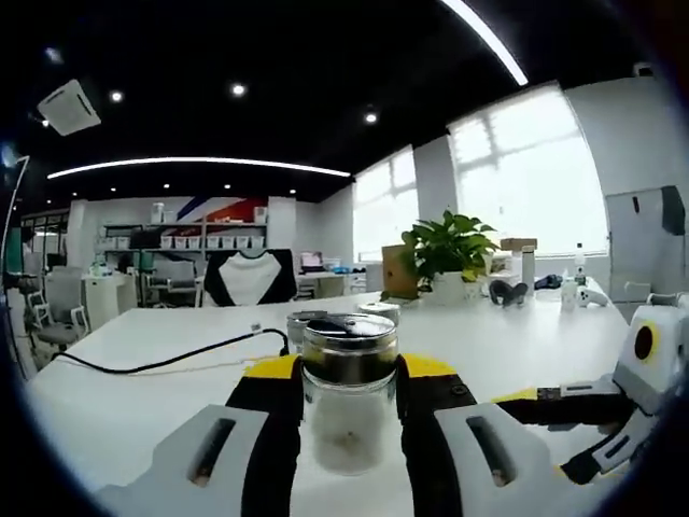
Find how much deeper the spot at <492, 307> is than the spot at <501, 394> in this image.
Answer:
1.5 ft
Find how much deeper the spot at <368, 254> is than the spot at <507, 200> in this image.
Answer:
7.0 ft
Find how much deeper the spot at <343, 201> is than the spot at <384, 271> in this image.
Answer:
12.0 ft
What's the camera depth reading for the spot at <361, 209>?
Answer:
13.9 ft
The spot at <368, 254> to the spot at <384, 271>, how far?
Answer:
9.7 ft
